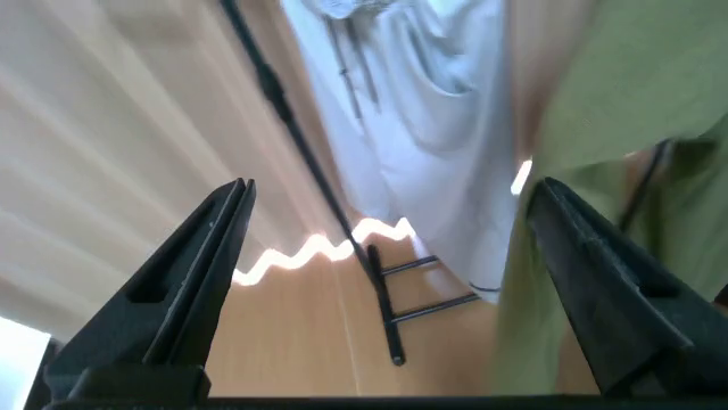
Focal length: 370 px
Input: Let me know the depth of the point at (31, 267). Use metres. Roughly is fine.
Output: About 1.10m from the camera.
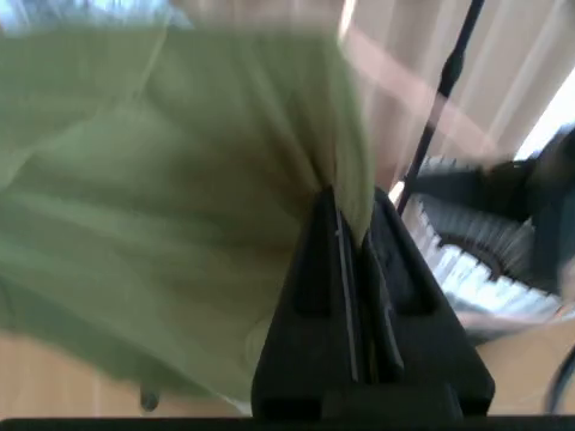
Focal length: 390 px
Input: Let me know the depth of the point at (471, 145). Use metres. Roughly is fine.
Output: About 1.38m from the camera.
